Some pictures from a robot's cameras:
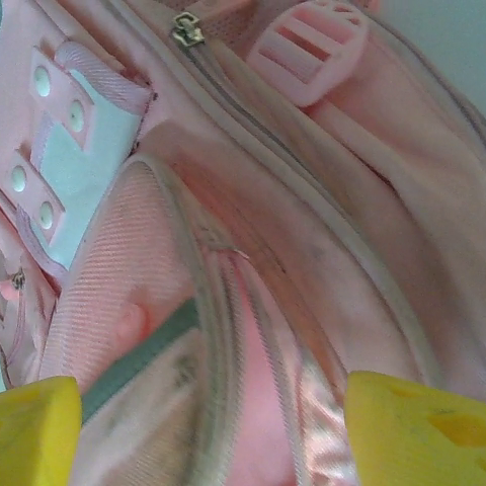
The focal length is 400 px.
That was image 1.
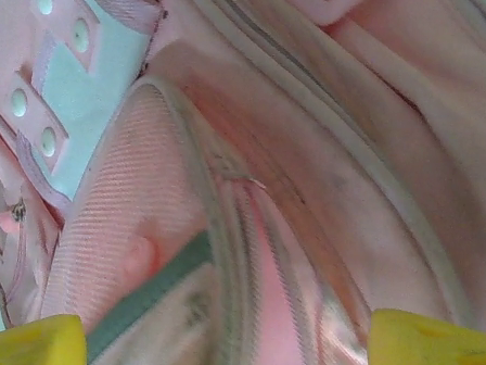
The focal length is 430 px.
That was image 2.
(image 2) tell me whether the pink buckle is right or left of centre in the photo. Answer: Left
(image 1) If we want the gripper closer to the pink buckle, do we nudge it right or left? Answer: Left
